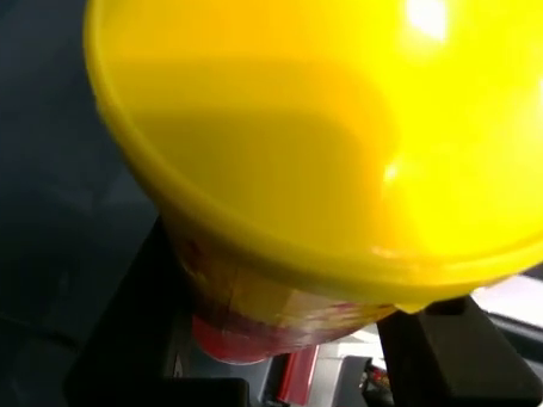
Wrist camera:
Query: How far from the point at (20, 198) is the point at (94, 295) in m? No need to be exact.
Result: ~0.08 m
Query: Roughly how far is the point at (35, 195) from the point at (24, 8) in the actual scene in m? No need to be exact.
Result: ~0.18 m
Query: What's the distance to the point at (94, 295) from the camera position in m? No need to be exact.
Result: ~0.23 m
Query: Work out whether the point at (35, 195) or the point at (24, 8) is the more distant one.
Result: the point at (24, 8)
Query: How far from the camera would you say the point at (99, 302) is in m? No need to be exact.
Result: ~0.23 m
Query: How far is the point at (97, 224) from where the picture was taken in m? No need to be exact.
Result: ~0.25 m
Query: Please tell me the depth of the point at (110, 247) as seen from the camera. (Unit: m) No need to be exact.
Result: ~0.24 m
